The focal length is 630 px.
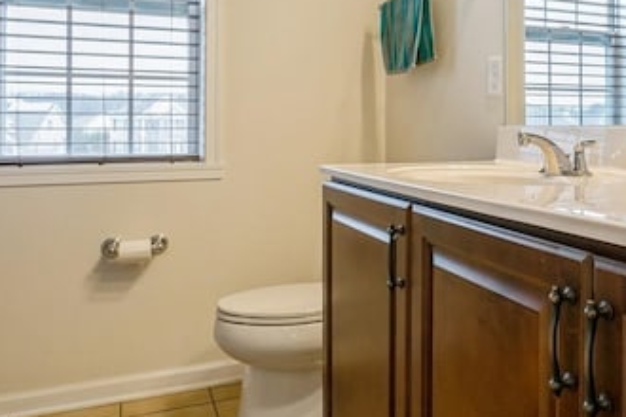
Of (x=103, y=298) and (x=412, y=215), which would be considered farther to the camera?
(x=103, y=298)

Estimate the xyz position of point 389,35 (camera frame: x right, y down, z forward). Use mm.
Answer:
(298, -673, 2355)

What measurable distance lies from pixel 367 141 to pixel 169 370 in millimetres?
1152

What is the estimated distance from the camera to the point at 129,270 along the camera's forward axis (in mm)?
2443

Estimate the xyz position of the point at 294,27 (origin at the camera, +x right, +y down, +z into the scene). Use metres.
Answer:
(-0.07, -0.73, 2.49)

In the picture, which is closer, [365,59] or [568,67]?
[568,67]

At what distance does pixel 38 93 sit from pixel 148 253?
66 cm

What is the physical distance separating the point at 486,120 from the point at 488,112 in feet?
0.09

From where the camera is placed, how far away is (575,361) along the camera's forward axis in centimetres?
72

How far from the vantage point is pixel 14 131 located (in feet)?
7.58

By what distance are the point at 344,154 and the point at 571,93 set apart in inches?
47.5

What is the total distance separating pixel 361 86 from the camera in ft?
8.53

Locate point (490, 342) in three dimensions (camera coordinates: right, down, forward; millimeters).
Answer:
(260, 193, 909)

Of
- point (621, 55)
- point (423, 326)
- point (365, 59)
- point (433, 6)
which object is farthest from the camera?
point (365, 59)

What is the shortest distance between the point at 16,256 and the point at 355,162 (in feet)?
4.09

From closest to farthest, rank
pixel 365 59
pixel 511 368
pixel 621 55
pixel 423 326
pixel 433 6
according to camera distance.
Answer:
pixel 511 368
pixel 423 326
pixel 621 55
pixel 433 6
pixel 365 59

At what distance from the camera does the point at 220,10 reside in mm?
2392

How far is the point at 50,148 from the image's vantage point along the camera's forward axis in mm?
2343

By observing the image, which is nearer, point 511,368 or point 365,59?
point 511,368

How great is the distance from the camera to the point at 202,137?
246 centimetres

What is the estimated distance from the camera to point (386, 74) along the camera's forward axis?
8.54ft

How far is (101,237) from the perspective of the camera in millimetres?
2408

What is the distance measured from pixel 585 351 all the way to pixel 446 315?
354mm
